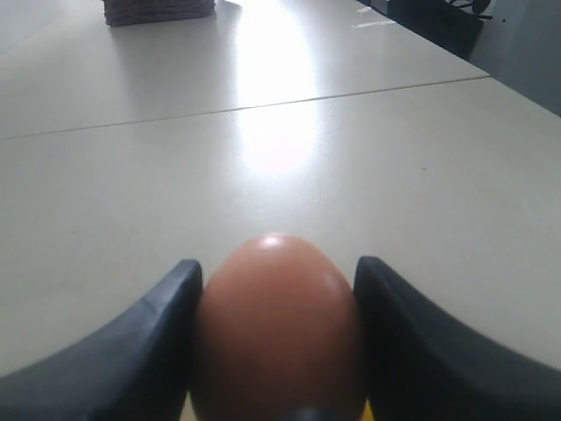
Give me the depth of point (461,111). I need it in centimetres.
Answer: It's about 42.5 centimetres away.
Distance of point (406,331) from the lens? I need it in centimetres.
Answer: About 8.8 centimetres from the camera.
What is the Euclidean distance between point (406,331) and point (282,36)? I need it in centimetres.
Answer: About 68.2 centimetres, straight-line.
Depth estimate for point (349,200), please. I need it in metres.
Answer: It's 0.317 metres away.
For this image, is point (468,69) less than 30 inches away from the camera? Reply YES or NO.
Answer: YES
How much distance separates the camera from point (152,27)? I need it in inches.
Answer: Approximately 32.7 inches.
